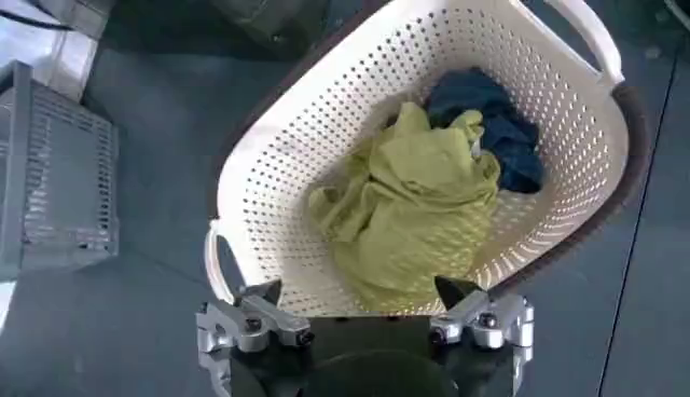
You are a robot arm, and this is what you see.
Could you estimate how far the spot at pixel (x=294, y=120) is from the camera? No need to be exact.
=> 39 cm
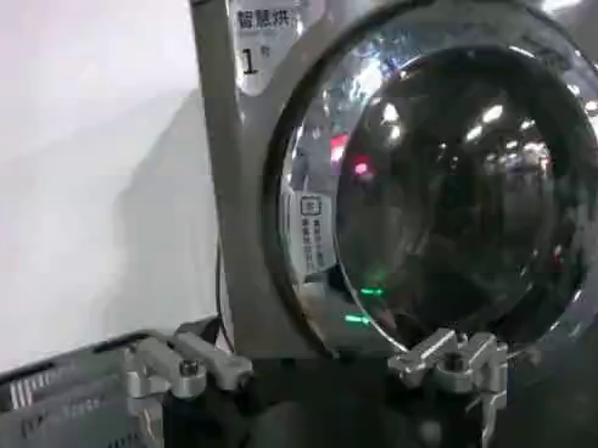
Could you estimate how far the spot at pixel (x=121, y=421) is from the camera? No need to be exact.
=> 88 cm
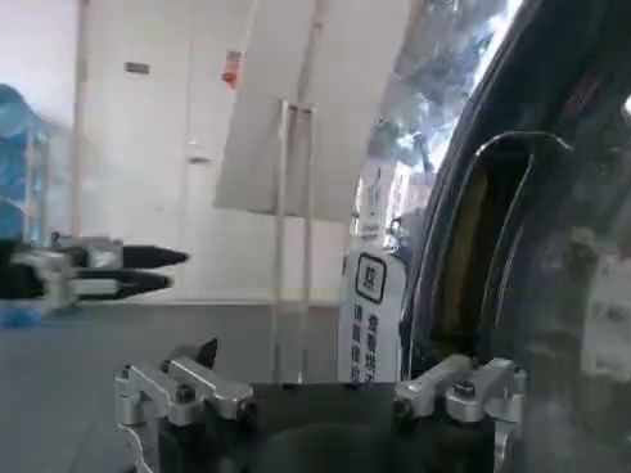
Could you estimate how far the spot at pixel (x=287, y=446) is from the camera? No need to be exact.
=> 12 cm
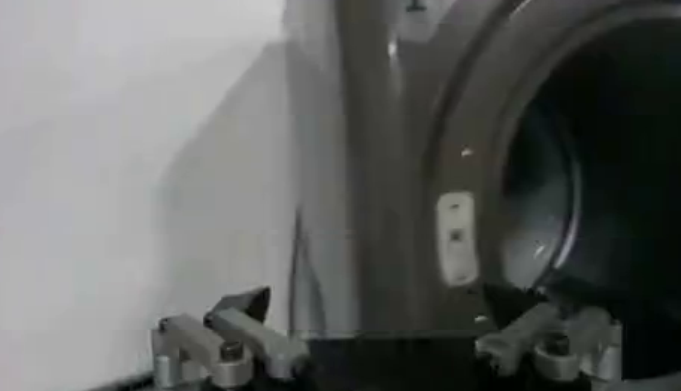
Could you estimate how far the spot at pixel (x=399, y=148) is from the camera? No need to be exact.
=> 47 cm
